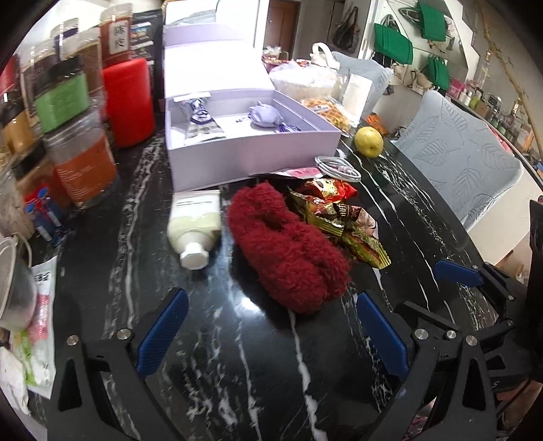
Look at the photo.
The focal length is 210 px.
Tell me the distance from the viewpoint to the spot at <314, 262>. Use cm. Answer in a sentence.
The spot at <314, 262> has a depth from the camera of 12.6 cm.

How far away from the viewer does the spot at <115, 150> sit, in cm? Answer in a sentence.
Looking through the camera, the spot at <115, 150> is about 26.0 cm away.

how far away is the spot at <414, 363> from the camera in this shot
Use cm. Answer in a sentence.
From the viewpoint of this photo, the spot at <414, 363> is 4.8 cm away.

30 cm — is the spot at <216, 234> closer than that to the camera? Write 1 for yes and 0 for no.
1

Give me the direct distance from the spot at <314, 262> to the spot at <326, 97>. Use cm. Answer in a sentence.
The spot at <314, 262> and the spot at <326, 97> sit about 40.6 cm from each other.

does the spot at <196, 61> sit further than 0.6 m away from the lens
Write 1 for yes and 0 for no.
0

